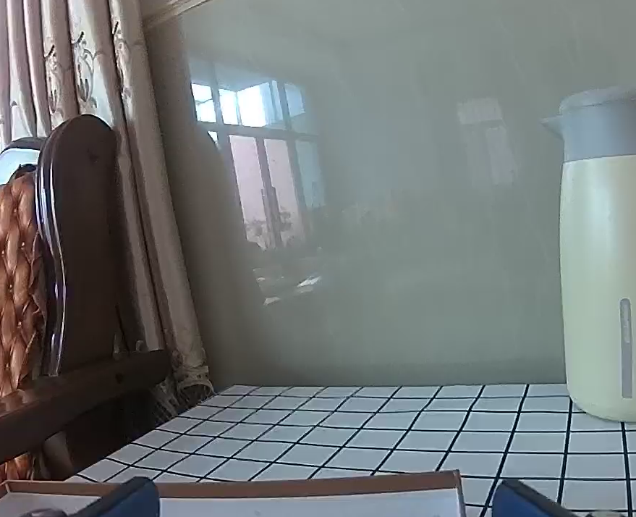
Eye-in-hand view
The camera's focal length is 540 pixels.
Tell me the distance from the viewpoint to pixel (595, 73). Maybe 19.0 in.
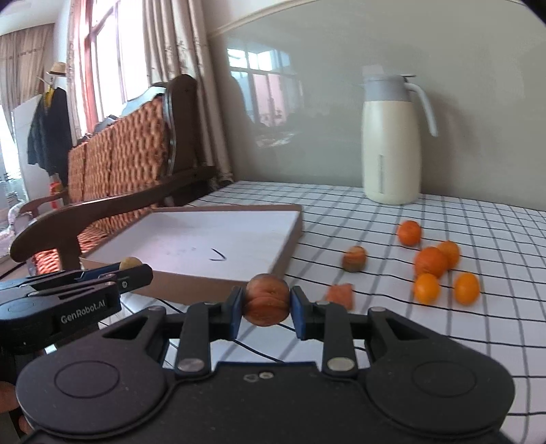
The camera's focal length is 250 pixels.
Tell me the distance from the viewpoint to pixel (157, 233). Maybe 19.6 in.
